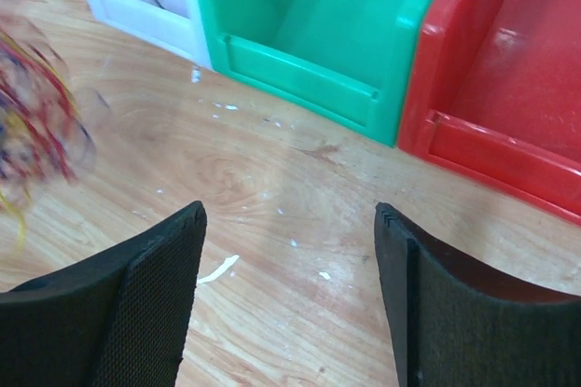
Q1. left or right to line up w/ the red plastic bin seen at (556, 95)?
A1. right

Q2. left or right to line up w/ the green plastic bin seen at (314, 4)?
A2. right

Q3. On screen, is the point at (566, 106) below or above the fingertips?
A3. above

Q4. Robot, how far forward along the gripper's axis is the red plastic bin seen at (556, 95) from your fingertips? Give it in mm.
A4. 70

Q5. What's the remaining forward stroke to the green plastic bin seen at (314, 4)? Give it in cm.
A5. 16.1

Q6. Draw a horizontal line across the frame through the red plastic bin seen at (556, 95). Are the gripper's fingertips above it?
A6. no

